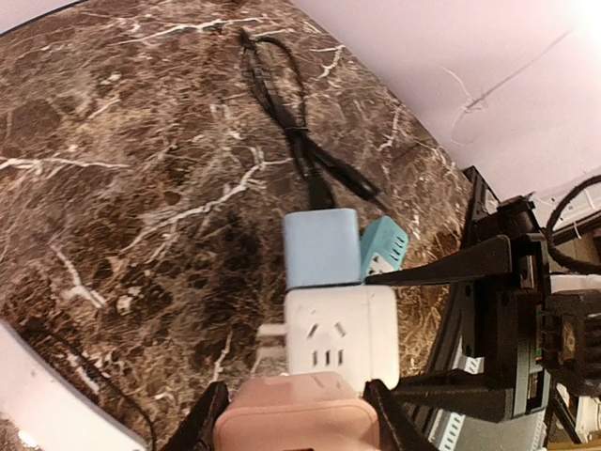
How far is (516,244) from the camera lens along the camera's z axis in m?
0.150

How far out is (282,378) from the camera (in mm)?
117

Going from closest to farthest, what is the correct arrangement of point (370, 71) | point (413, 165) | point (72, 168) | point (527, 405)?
point (527, 405)
point (72, 168)
point (413, 165)
point (370, 71)

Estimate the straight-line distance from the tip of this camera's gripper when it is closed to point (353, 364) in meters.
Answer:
0.063

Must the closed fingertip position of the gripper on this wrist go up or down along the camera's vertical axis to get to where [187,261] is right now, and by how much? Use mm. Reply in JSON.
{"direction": "up", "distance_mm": 22}

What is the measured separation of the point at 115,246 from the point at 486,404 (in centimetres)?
29.3

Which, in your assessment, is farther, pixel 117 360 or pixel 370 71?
pixel 370 71

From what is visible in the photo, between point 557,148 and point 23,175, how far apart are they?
0.922m

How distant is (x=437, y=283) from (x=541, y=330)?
66 mm

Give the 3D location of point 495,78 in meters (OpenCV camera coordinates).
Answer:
(0.424, -0.310, 0.533)

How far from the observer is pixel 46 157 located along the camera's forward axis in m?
0.241

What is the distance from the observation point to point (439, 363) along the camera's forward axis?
0.393 m

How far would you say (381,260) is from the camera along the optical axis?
36.1 centimetres

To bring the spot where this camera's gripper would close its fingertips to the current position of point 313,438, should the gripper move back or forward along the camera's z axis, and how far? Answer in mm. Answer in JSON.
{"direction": "back", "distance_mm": 24}

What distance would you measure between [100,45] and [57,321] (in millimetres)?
327

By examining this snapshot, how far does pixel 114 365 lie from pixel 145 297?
0.215 feet

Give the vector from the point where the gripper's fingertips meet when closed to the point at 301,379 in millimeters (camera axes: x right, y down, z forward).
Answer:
(1, 3, 20)

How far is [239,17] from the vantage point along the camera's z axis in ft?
1.516

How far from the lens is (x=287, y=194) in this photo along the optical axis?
36.9 centimetres

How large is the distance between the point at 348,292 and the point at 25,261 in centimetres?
25.7

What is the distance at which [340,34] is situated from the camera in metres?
0.594

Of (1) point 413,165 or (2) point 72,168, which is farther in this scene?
(1) point 413,165

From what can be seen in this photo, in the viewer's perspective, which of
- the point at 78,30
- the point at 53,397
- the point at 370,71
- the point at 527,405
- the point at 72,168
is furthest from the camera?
the point at 370,71

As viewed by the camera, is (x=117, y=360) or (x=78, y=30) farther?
(x=78, y=30)

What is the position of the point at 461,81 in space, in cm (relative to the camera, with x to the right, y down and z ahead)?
(36.1, -31.1, 57.6)

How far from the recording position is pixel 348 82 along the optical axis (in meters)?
0.536

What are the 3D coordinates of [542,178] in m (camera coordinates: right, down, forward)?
(0.606, -0.119, 0.614)
